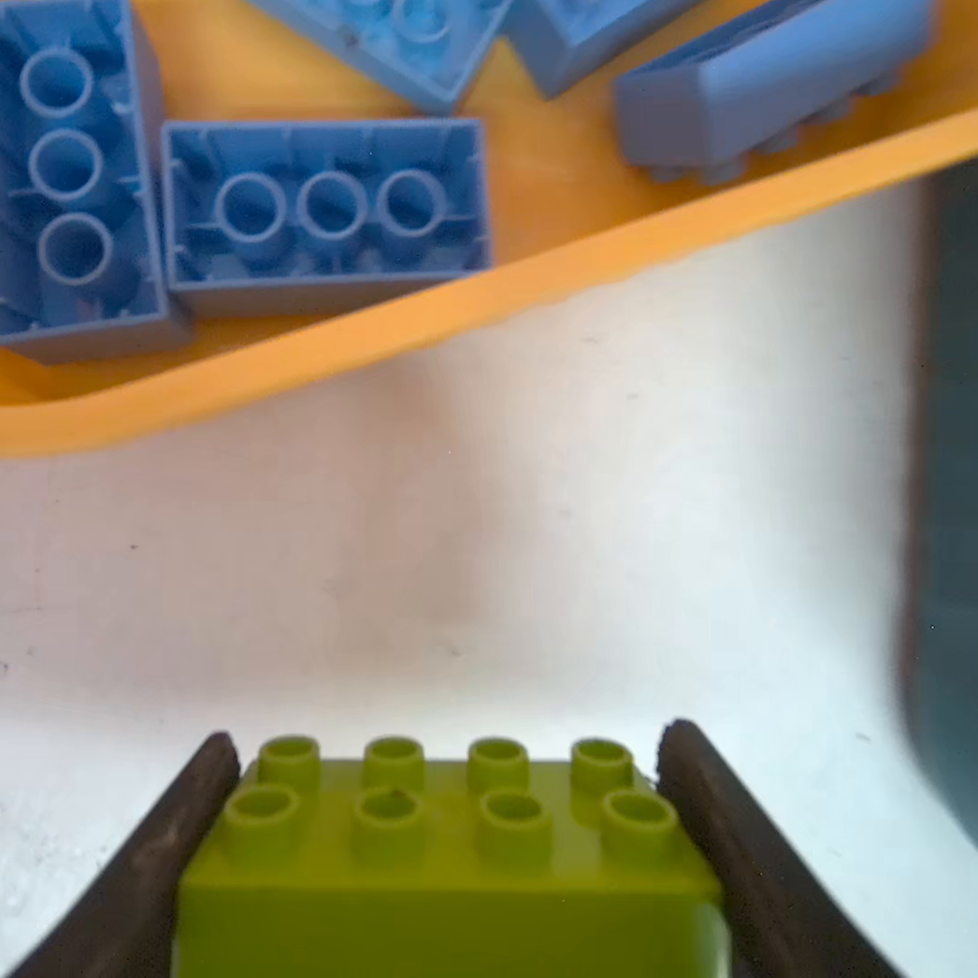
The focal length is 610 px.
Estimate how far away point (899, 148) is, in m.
0.091
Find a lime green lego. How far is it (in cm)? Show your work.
Position in the image: (389, 863)
Edges: (195, 857), (702, 857)
Size in the image = 702 - 195 = 507 px
Actual size ≈ 5.8 cm
Distance from the camera = focal length × actual size / size in the image = 610 × 5.8 / 507 = 7.0 cm
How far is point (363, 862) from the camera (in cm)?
7.1
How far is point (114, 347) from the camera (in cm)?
12.2
